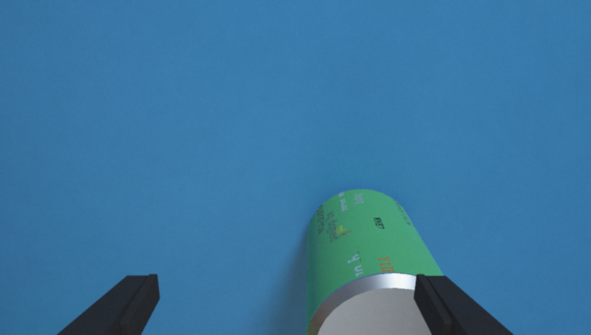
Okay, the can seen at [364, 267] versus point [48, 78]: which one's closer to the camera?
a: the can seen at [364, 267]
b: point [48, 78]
a
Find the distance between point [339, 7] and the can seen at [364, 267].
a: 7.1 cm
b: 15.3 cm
b
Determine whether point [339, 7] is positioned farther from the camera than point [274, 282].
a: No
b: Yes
a
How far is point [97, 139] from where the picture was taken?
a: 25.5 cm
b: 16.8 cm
a
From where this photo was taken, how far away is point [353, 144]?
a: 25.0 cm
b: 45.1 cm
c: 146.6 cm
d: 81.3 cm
a
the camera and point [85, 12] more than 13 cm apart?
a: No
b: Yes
b
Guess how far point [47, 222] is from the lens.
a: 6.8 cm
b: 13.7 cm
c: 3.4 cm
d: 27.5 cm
d
